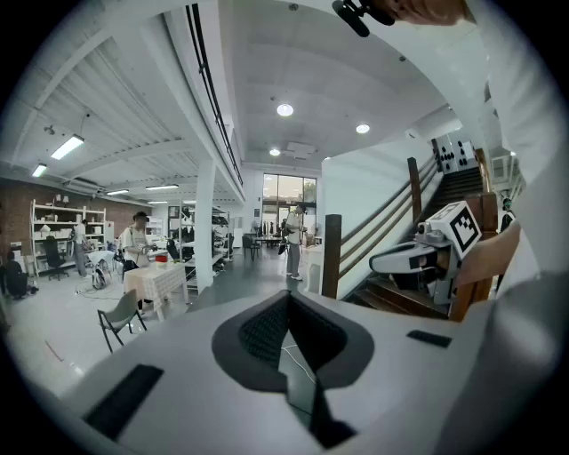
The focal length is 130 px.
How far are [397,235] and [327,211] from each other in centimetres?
140.4

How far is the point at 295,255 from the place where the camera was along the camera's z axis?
2.919 meters

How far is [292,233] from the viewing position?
3034 millimetres

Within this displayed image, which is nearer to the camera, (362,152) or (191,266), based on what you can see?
(362,152)

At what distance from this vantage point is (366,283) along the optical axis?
5.188 ft

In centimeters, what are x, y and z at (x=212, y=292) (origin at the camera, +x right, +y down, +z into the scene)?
(-129.8, 113.3, 198.1)

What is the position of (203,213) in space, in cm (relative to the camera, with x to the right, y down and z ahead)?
(-152.4, -23.3, 217.4)

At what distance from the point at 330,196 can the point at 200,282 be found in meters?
2.608

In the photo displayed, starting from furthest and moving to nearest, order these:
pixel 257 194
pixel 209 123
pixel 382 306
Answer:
pixel 257 194, pixel 209 123, pixel 382 306

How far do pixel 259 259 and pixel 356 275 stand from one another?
3.517 meters

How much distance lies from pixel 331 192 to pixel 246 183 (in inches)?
247.93

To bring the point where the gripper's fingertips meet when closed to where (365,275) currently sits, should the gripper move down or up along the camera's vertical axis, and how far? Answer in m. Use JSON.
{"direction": "down", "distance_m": 0.631}

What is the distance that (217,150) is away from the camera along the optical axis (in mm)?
2340

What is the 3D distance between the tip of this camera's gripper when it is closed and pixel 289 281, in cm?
286.4

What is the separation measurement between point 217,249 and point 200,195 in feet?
5.865

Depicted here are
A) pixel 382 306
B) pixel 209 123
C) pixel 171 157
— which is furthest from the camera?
pixel 171 157

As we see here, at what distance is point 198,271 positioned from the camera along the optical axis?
6.941 feet

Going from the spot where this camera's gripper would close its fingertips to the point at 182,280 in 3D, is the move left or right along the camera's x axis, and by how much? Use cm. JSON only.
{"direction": "left", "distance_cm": 177.5}

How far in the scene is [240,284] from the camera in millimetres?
2428

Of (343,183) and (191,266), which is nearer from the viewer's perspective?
(343,183)

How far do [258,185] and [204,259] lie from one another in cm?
566.5

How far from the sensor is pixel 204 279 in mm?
2139

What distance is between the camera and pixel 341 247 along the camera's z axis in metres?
1.602

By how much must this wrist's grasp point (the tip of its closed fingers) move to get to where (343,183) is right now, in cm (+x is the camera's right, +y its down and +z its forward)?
(73.6, -63.3, 156.9)

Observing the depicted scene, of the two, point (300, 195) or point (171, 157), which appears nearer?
point (171, 157)

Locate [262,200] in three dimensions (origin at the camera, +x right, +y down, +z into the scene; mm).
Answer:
(-1351, -1409, 7021)

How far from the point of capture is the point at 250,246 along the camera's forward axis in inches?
171.73
